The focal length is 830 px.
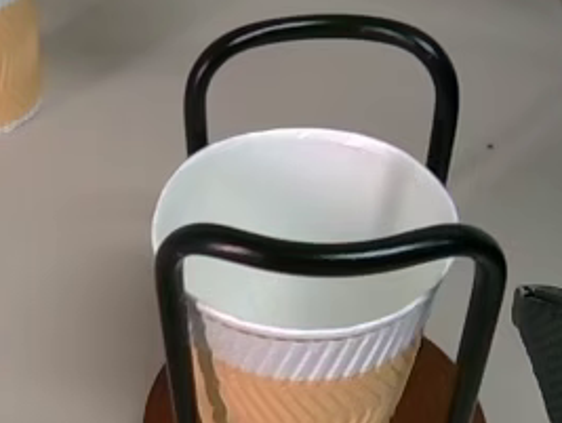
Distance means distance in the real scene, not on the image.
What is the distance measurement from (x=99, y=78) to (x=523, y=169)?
202mm

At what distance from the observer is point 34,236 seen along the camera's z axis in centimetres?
33.1

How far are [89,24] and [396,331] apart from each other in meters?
0.31

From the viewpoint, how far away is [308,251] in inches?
6.16

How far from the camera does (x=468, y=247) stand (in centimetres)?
16.2

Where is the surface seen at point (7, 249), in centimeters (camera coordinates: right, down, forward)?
(-11.0, 1.5, 32.5)

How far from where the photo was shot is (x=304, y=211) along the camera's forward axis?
9.12 inches

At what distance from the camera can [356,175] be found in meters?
0.22

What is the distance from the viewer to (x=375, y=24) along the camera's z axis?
8.19 inches

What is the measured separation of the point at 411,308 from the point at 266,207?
0.186 feet

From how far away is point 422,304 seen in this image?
0.19 meters

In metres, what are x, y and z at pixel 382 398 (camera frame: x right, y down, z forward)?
(0.024, 0.047, 0.211)

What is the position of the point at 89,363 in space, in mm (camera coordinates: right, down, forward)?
(-67, 53, 284)

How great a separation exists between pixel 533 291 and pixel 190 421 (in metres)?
0.12

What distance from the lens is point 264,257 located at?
15.7 centimetres

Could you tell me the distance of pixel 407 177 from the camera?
21.6cm
